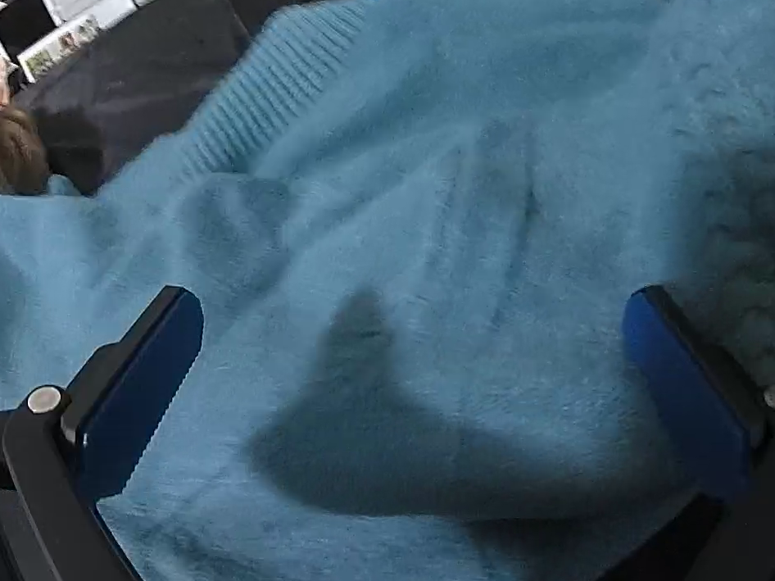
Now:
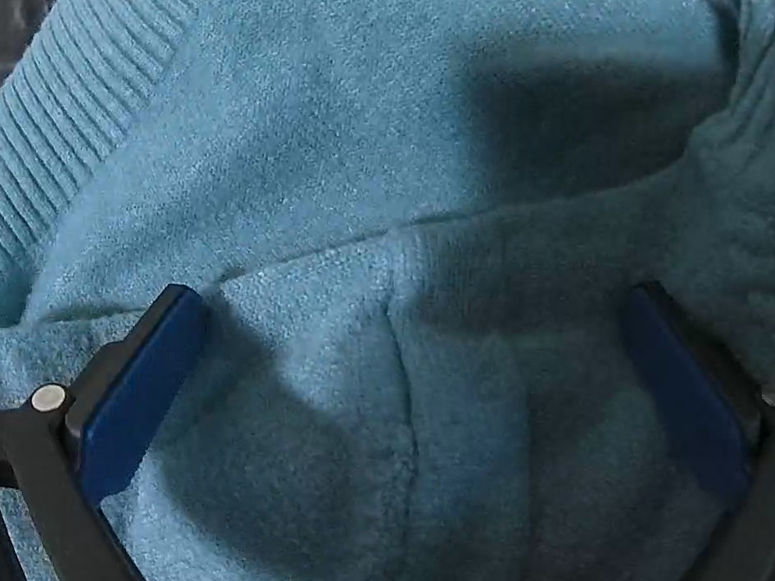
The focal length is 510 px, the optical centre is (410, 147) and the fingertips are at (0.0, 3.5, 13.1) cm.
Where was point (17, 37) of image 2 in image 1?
[227, 55]
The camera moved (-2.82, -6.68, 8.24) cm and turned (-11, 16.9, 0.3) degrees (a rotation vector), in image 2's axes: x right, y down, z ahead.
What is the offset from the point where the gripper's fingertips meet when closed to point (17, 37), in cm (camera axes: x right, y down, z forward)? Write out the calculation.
Match in image 1: (227, 55)
Lens distortion: too large to triangulate
Depth by eye ≈ 18.4 cm
Right of the camera ≈ -18.6 cm
Down from the camera ≈ -5.2 cm
From the fingertips = (right, down, depth) - fingertips = (-18.6, -5.2, 18.4) - (0.0, 3.5, 13.1) = (-18.6, -8.7, 5.3) cm
Would closing now pinch that exact spot? no
